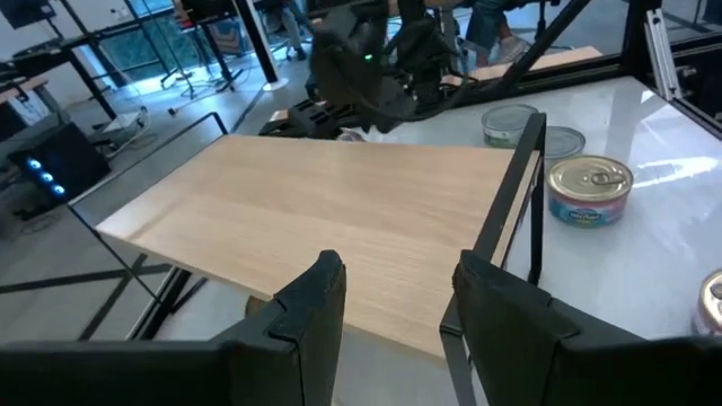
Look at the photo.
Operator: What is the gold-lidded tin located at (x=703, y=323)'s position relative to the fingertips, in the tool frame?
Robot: 25.7 centimeters right, 12.9 centimeters down and 14.2 centimeters forward.
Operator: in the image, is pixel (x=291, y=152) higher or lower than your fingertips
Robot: Higher.
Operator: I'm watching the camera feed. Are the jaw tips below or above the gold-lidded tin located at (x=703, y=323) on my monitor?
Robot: Above.
